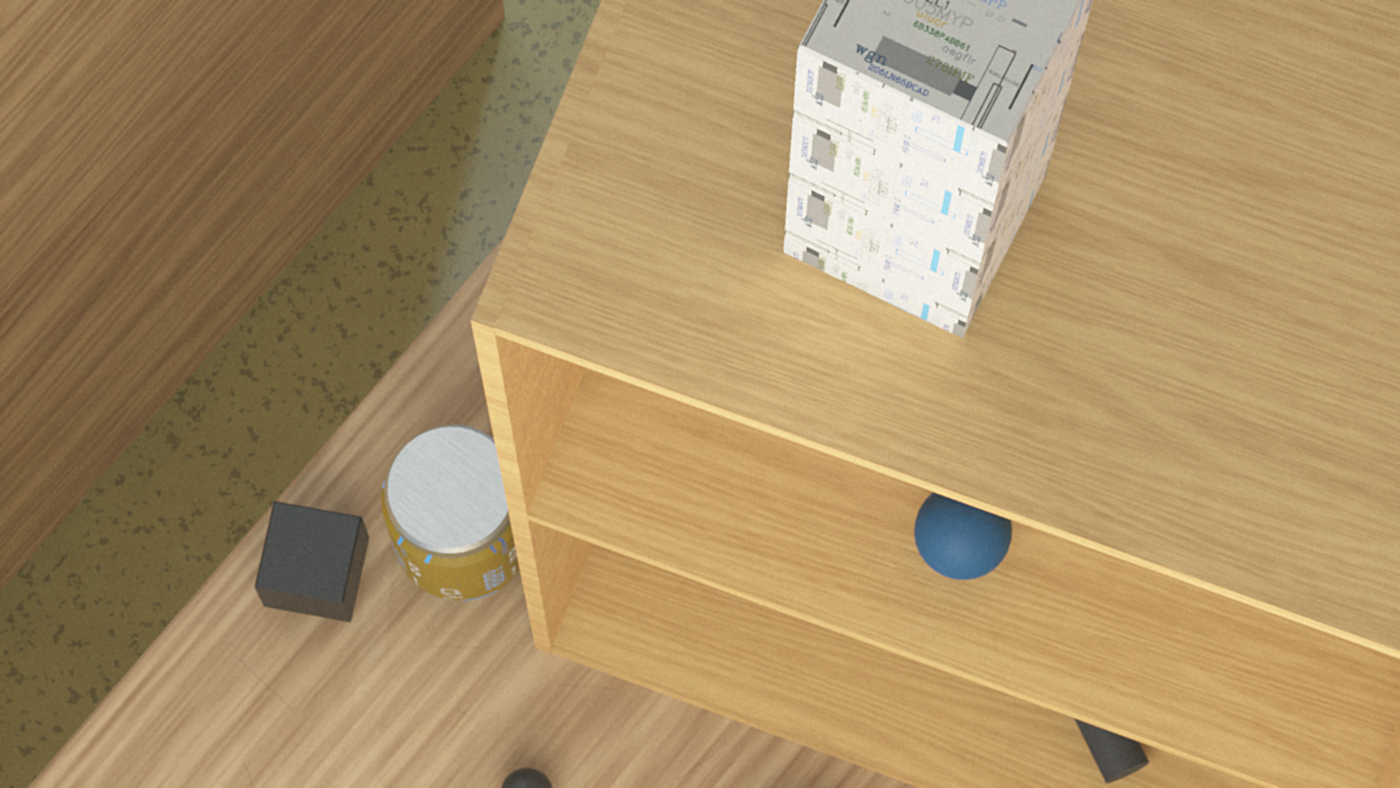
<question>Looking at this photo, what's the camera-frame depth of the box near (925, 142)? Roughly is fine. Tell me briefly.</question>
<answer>About 1.2 m from the camera.</answer>
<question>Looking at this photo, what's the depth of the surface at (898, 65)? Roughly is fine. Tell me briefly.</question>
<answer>About 1.2 m from the camera.</answer>
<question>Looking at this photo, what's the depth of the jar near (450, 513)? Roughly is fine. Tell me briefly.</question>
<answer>About 1.8 m from the camera.</answer>
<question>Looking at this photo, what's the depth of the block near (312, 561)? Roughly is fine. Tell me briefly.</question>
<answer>About 1.9 m from the camera.</answer>
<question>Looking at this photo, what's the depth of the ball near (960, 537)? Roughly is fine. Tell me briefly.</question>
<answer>About 1.6 m from the camera.</answer>
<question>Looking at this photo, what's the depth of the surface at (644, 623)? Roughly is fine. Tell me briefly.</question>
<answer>About 1.9 m from the camera.</answer>
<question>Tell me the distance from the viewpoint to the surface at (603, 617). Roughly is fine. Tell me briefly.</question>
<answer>Depth: 1.9 m.</answer>
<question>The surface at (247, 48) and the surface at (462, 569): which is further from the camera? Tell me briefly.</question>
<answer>Looks like the surface at (247, 48).</answer>
